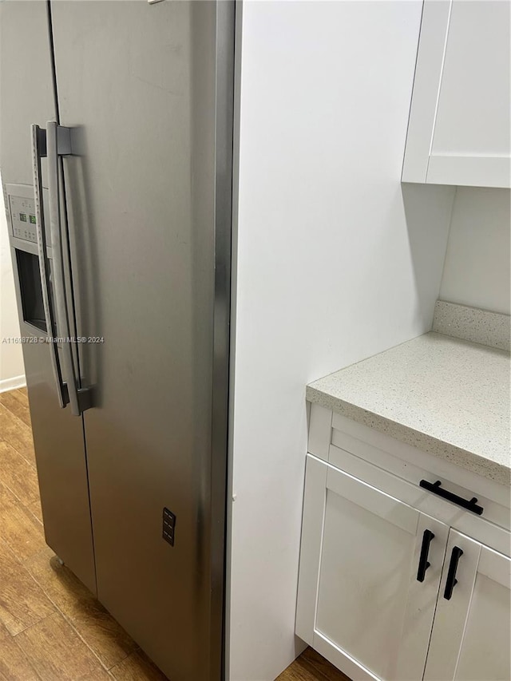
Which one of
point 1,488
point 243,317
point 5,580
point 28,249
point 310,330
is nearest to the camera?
point 243,317

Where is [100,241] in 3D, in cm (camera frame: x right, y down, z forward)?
(-36, -23, 120)

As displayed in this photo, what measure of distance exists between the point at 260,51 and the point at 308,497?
1.04 meters

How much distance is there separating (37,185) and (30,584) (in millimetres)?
1398

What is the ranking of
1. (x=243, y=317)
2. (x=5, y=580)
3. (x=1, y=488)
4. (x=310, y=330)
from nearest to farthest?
1. (x=243, y=317)
2. (x=310, y=330)
3. (x=5, y=580)
4. (x=1, y=488)

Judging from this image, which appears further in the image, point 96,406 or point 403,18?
point 96,406

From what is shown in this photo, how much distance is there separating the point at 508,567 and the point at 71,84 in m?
1.36

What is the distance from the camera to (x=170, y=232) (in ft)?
3.32

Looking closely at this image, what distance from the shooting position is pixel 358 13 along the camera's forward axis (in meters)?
1.05

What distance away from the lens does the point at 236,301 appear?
39.4 inches

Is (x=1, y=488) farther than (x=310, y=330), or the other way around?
(x=1, y=488)

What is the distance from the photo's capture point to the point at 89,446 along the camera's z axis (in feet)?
4.79

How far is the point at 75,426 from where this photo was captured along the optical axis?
4.91 ft

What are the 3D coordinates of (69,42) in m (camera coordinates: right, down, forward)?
(-0.40, -0.64, 1.11)

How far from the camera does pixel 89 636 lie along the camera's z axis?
1.64 metres

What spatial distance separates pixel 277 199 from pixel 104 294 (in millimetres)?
489

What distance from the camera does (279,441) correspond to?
123 cm

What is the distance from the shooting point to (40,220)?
1.27 metres

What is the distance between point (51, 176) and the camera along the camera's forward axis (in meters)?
1.17

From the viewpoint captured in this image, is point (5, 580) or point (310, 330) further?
point (5, 580)

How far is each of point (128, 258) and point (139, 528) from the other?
0.71m

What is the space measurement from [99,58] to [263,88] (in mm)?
382

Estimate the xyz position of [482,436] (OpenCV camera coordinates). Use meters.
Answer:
(0.47, 0.20, 1.07)
